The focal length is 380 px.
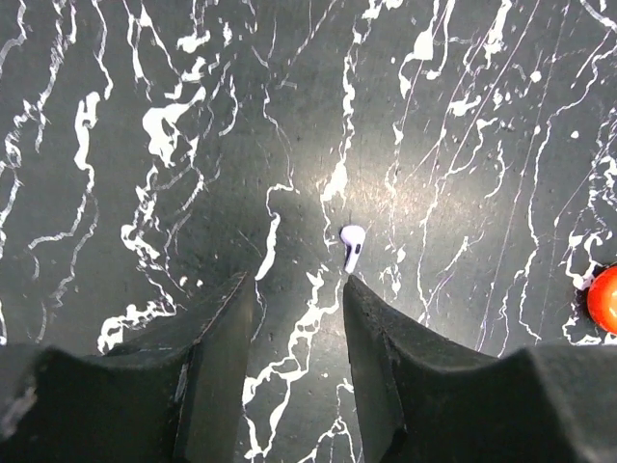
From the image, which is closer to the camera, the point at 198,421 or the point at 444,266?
the point at 198,421

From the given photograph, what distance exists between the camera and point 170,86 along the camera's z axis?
10.16 inches

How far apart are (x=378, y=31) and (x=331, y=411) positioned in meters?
0.27

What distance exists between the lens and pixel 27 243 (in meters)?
0.27

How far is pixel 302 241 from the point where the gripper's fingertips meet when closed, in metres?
0.12

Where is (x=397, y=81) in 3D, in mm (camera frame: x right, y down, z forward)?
(66, -104, 258)

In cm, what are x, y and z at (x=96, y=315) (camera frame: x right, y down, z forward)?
(-14.7, 5.9, 27.0)

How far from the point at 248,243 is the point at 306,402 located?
123mm

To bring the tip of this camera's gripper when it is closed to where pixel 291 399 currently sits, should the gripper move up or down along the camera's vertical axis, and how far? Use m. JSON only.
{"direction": "down", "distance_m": 0.102}

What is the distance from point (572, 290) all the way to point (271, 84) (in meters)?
0.26

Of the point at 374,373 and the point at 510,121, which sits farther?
the point at 510,121

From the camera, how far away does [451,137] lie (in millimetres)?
260

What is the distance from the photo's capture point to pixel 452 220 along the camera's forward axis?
264mm

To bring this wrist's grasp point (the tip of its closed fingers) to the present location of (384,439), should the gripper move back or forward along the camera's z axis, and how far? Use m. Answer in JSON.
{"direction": "back", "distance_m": 0.074}

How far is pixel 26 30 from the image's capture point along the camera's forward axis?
0.26m

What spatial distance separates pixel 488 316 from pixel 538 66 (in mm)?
177

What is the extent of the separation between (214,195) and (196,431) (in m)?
0.21

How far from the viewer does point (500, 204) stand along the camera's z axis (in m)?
0.26

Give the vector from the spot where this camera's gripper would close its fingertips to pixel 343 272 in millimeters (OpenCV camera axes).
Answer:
(32, 8, 118)

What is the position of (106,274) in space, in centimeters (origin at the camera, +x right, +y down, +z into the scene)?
(-13.9, 2.9, 26.8)

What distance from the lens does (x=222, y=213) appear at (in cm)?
26.4

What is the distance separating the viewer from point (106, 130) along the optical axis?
260mm

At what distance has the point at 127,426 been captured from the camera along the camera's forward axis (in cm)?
5.2

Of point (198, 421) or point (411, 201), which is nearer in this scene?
point (198, 421)

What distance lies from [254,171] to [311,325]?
0.381 ft
